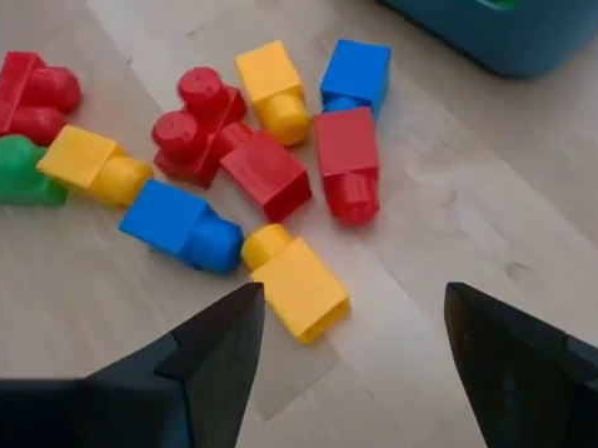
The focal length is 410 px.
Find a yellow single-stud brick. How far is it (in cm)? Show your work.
Position in the image: (270, 79)
Opposite edges: (258, 49), (297, 142)
Size in the image = √((297 − 258)² + (142 − 49)²) = 101 px
Actual size ≈ 6.2 cm
Depth = focal length × actual size / size in the image = 410 × 6.2 / 101 = 25.2 cm
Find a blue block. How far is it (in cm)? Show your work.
Position in the image: (170, 219)
Opposite edges: (133, 201), (239, 253)
Size in the image = √((239 − 133)² + (253 − 201)²) = 118 px
Actual size ≈ 6.2 cm
Depth = focal length × actual size / size in the image = 410 × 6.2 / 118 = 21.5 cm
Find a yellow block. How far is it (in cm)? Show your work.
Position in the image: (86, 162)
Opposite edges: (83, 190), (111, 140)
Size in the image = √((111 − 83)² + (190 − 140)²) = 57 px
Actual size ≈ 3.2 cm
Depth = focal length × actual size / size in the image = 410 × 3.2 / 57 = 23.0 cm
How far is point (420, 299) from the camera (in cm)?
20.9
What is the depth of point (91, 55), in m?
0.300
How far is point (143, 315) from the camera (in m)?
0.221
